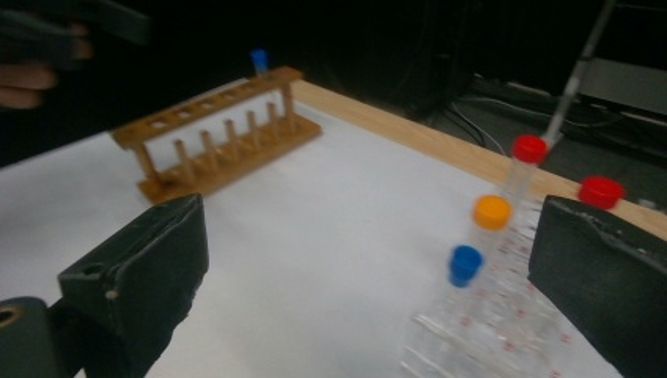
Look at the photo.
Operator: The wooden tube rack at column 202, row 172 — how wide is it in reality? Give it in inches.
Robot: Approximately 4.1in.
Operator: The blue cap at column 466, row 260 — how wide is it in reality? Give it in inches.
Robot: Approximately 0.5in.
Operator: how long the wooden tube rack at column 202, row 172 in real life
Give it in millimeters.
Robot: Approximately 194mm.
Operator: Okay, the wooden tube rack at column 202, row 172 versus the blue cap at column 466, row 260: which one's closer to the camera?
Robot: The blue cap is closest.
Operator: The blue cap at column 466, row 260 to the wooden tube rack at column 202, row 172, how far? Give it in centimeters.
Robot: Straight line: 32.9cm.
